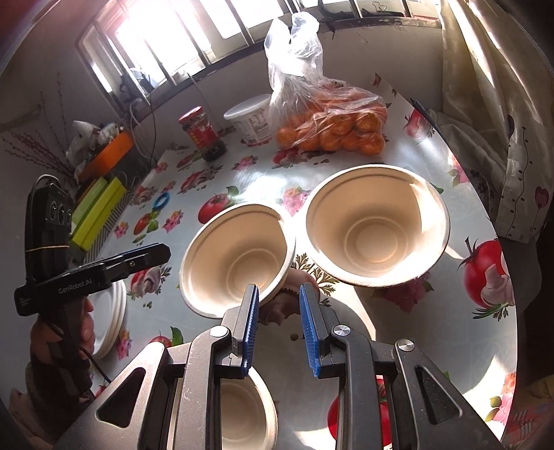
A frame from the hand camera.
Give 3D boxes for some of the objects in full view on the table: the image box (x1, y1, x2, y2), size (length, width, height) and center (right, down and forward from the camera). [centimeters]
1. beige paper bowl: [301, 165, 450, 287], [12.7, 12.6, 5.2], [9.3, 0.5, 18.2] cm

